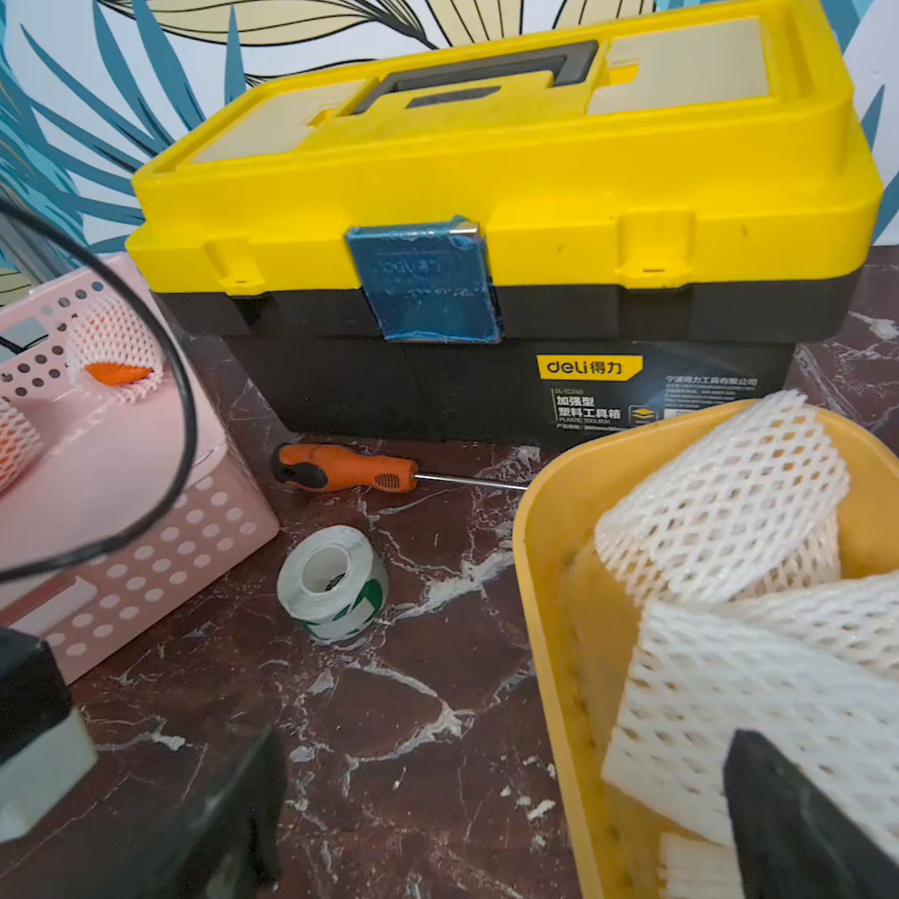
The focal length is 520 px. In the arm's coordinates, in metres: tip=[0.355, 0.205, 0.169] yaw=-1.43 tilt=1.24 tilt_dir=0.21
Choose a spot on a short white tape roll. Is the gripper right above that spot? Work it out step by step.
Short white tape roll: pixel (334, 577)
Spot straight below the gripper: (576, 889)
Gap right in the image ≈ -0.123 m
Gap up in the image ≈ 0.131 m
Image right, in the arm's axes = (cos(yaw), sin(yaw)) = (cos(-1.43), sin(-1.43)) = (0.140, -0.990)
Image up, in the arm's axes = (-sin(yaw), cos(yaw)) = (0.990, 0.140)
Move = gap right * image right + gap up * image up = -0.123 * (0.140, -0.990) + 0.131 * (0.990, 0.140) = (0.112, 0.140) m
Target = tip + move = (0.355, 0.205) + (0.112, 0.140) = (0.467, 0.345) m
Length of the move = sqrt(0.112^2 + 0.140^2) = 0.179 m
Lined up (within 0.02 m)? 0.179 >= 0.02, so no
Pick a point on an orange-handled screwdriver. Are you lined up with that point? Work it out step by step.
Orange-handled screwdriver: pixel (318, 468)
Spot straight below the gripper: (576, 889)
Gap right in the image ≈ -0.144 m
Gap up in the image ≈ 0.199 m
Image right, in the arm's axes = (cos(yaw), sin(yaw)) = (cos(-1.43), sin(-1.43)) = (0.140, -0.990)
Image up, in the arm's axes = (-sin(yaw), cos(yaw)) = (0.990, 0.140)
Move = gap right * image right + gap up * image up = -0.144 * (0.140, -0.990) + 0.199 * (0.990, 0.140) = (0.177, 0.170) m
Target = tip + move = (0.355, 0.205) + (0.177, 0.170) = (0.532, 0.375) m
Length of the move = sqrt(0.177^2 + 0.170^2) = 0.245 m
Lined up (within 0.02 m)? 0.245 >= 0.02, so no
